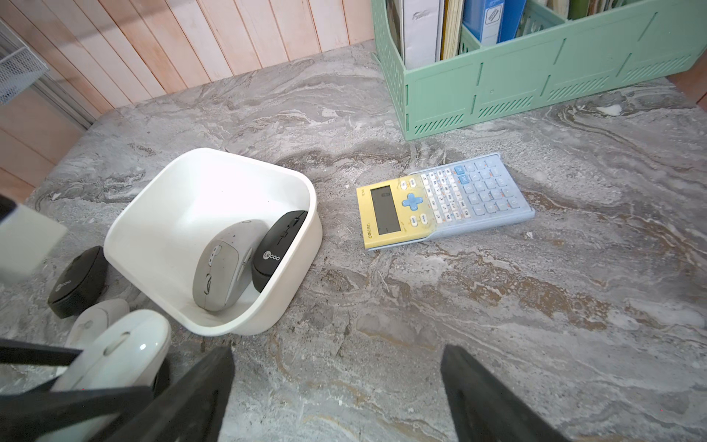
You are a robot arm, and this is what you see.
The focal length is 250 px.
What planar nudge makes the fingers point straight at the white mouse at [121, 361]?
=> Left by 13.9 centimeters; down by 5.8 centimeters.
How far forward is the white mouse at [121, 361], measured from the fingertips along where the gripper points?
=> 3.8 centimeters.
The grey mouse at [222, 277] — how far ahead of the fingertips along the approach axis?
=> 14.5 centimeters.
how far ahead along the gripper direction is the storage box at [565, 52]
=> 25.4 centimeters.
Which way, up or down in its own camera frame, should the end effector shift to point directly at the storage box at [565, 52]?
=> Up.
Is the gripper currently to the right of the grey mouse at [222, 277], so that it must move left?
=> Yes.
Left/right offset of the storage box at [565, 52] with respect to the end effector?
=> Right by 24.4 centimeters.
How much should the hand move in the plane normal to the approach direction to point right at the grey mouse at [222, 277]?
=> Left by 12.6 centimeters; down by 8.2 centimeters.
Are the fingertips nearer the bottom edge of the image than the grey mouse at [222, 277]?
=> Yes.
